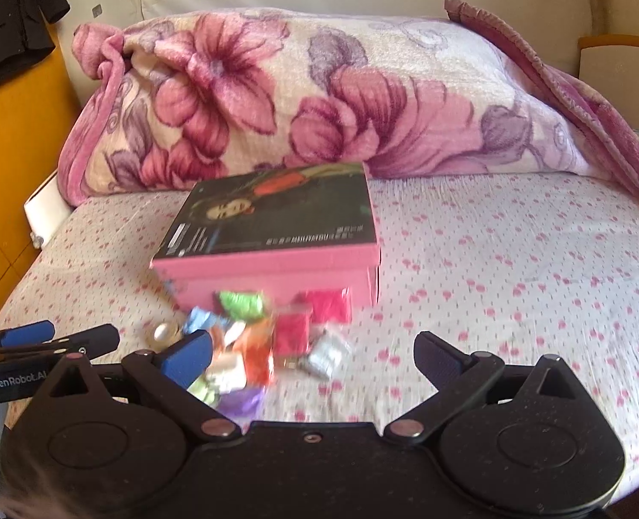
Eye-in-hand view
Range to pixel (289,241)? Round it. Spell it out.
Thirty-six centimetres
distance camera pixel (492,36)
Round it. Spell it out.
Fifty-five centimetres
Along the viewing direction, how far away is pixel (383,308)? Round it. Spell it out.
Forty-one centimetres
